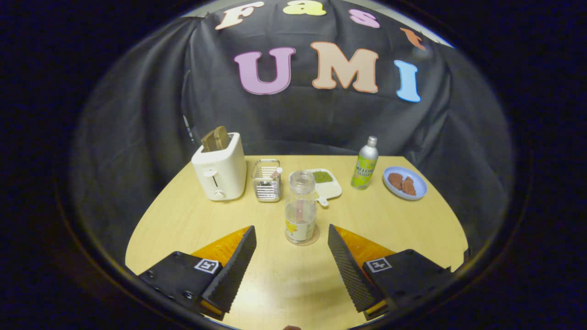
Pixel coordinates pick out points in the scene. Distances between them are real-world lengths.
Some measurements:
**Question:** How distant is pixel <200, 252> from pixel <413, 143>? A rough figure will do.
**Answer:** 1.05 m.

**Question:** what's the real distance pixel <388, 171> to pixel <285, 69>
A rough figure will do.
**Answer:** 0.68 m.

**Question:** Who's closer to the camera, pixel <413, 143> or pixel <200, 252>?
**Answer:** Pixel <200, 252>.

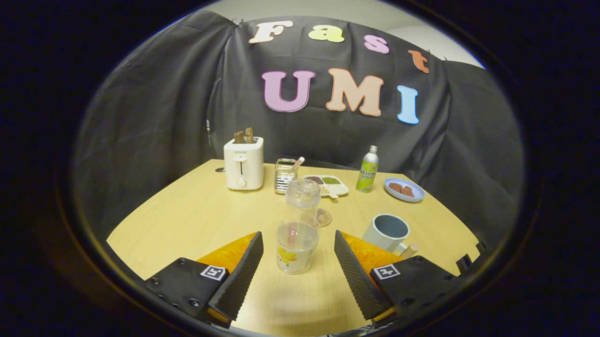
**Question:** How distant is pixel <257, 179> from pixel <243, 280>? A rough figure will do.
**Answer:** 0.40 m.

**Question:** what's the real distance pixel <395, 214> to pixel <386, 161>
A rough figure will do.
**Answer:** 0.57 m.

**Question:** Who's closer to the camera, pixel <423, 138> or pixel <257, 179>?
**Answer:** Pixel <257, 179>.

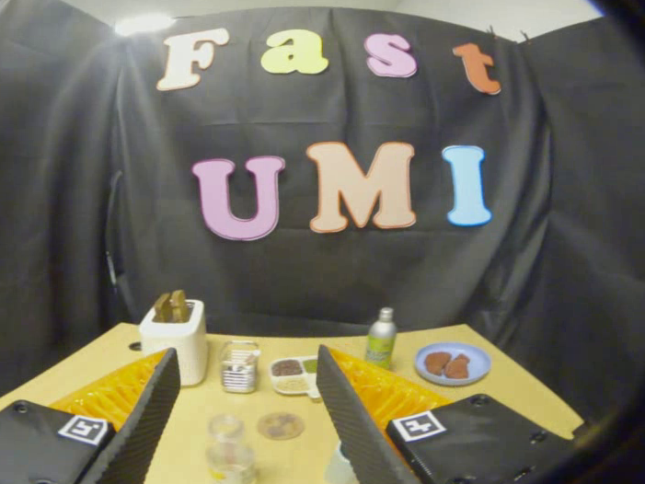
**Question:** How distant is pixel <493, 173> from pixel <191, 74>? A rough figure will do.
**Answer:** 1.18 m.

**Question:** what's the real distance pixel <63, 115> to pixel <201, 55>
A rough figure will do.
**Answer:** 0.57 m.

**Question:** Who's closer to the camera, pixel <493, 173> or pixel <386, 394>?
**Answer:** Pixel <386, 394>.

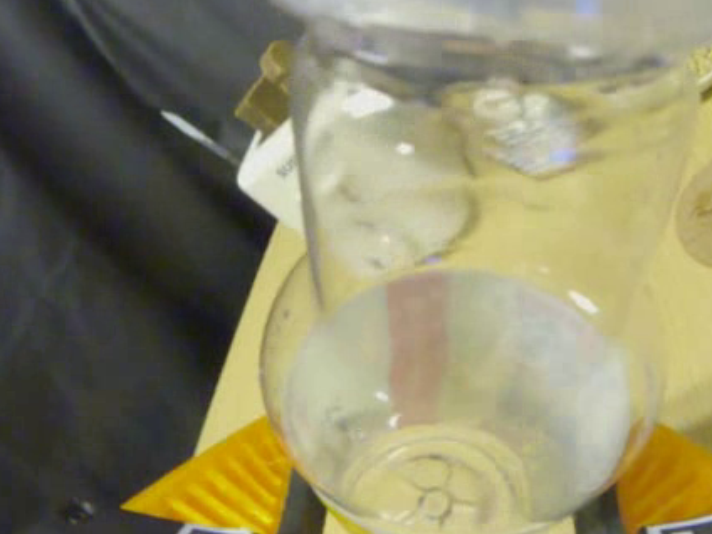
**Question:** How distant is pixel <173, 200> from pixel <554, 459>? A rough figure will do.
**Answer:** 0.77 m.

**Question:** what's the real distance pixel <205, 193> to pixel <98, 22>
A rough figure will do.
**Answer:** 0.37 m.

**Question:** Who's closer to the camera, pixel <554, 459> or pixel <126, 269>?
**Answer:** Pixel <554, 459>.

